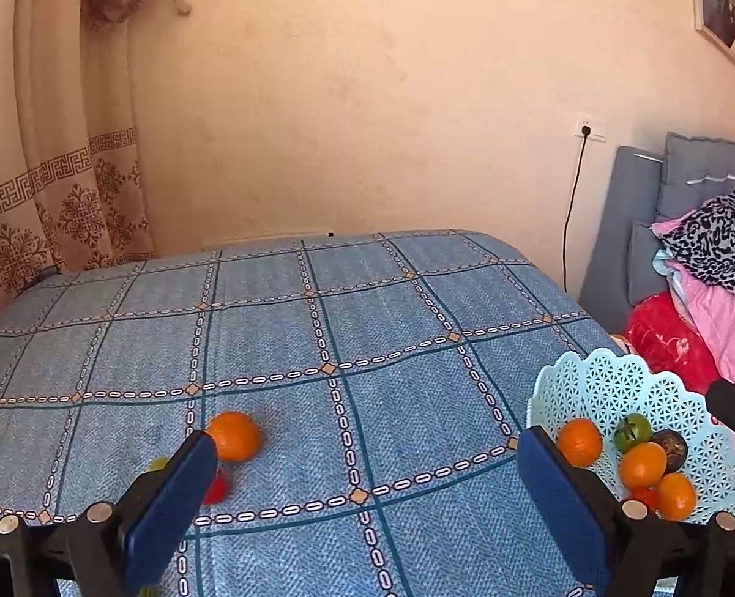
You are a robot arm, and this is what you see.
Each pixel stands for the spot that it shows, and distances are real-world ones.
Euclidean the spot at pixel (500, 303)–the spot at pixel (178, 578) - 0.410 m
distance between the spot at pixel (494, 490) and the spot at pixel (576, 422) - 0.077 m
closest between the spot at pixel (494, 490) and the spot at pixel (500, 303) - The spot at pixel (494, 490)
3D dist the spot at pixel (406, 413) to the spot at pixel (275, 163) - 0.960 m
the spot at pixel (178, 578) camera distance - 0.167 m
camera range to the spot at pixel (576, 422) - 0.233 m
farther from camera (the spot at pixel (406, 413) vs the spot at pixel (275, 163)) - The spot at pixel (275, 163)
